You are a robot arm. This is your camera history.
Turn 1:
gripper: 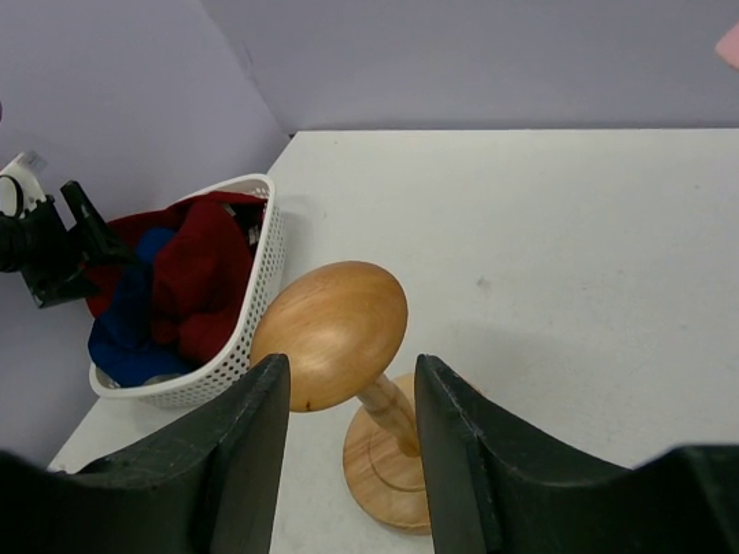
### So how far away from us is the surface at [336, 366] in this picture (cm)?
~33.6 centimeters

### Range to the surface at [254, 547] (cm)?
~9.8 centimeters

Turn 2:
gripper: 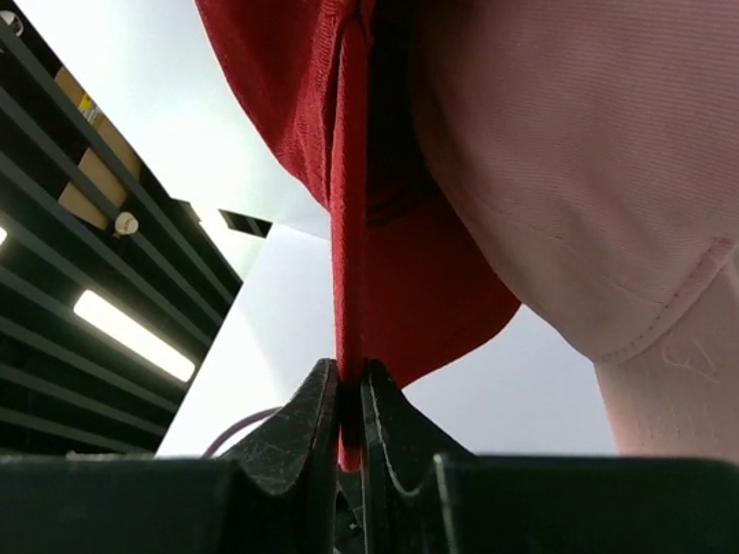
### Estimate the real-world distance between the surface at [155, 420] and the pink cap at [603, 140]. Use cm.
~312.8 centimeters

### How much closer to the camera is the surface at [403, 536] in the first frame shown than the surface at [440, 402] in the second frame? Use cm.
55.0 centimeters

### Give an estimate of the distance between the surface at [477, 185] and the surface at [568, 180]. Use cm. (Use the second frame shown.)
~3.2 centimeters

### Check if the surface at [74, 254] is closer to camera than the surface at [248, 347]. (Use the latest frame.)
no

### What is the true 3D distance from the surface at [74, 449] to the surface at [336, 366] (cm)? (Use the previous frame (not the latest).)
~58.0 centimeters

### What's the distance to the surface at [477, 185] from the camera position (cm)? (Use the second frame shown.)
~15.8 centimeters

